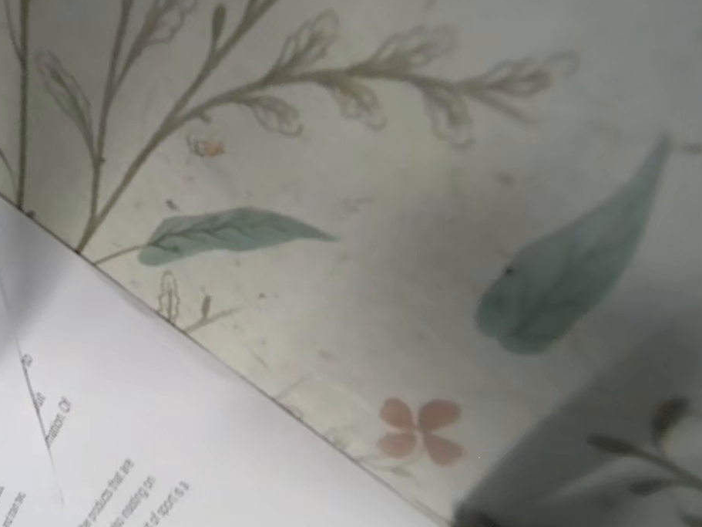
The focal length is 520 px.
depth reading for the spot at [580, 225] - 7.8 centimetres
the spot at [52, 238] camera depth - 8.9 centimetres
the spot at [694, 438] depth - 8.9 centimetres
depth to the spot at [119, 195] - 8.3 centimetres
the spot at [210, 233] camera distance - 8.4 centimetres
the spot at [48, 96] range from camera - 7.6 centimetres
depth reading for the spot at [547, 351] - 8.6 centimetres
